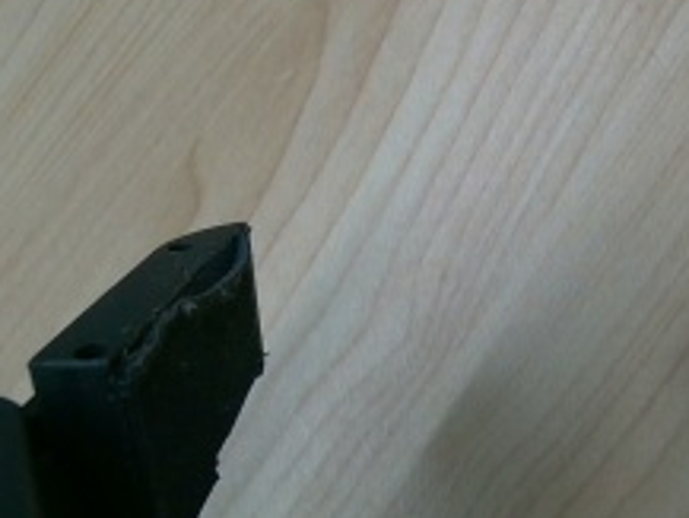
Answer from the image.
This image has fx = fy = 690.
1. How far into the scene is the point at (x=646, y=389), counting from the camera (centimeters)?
I'd estimate 11.1 centimeters.
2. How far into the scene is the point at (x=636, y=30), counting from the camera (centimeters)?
I'd estimate 13.5 centimeters.
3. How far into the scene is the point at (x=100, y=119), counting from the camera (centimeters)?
I'd estimate 19.2 centimeters.
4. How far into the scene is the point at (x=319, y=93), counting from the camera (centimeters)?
I'd estimate 16.4 centimeters.
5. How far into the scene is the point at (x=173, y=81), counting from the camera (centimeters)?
I'd estimate 18.6 centimeters.
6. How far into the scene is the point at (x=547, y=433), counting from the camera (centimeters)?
I'd estimate 11.5 centimeters.
